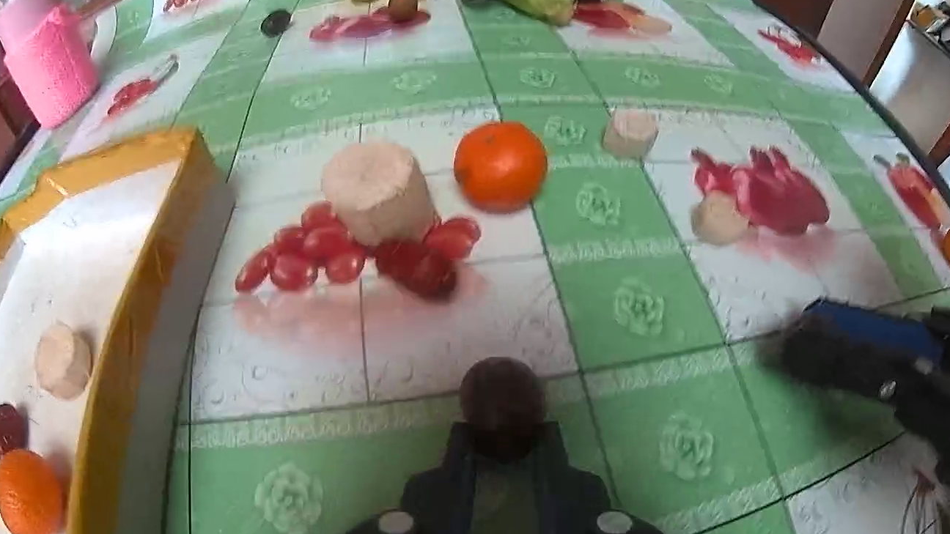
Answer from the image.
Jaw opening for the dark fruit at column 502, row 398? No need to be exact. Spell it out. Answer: two centimetres
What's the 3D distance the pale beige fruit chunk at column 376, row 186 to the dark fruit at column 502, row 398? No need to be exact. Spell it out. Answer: eight centimetres
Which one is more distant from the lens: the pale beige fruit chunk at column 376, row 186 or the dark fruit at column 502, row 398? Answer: the pale beige fruit chunk
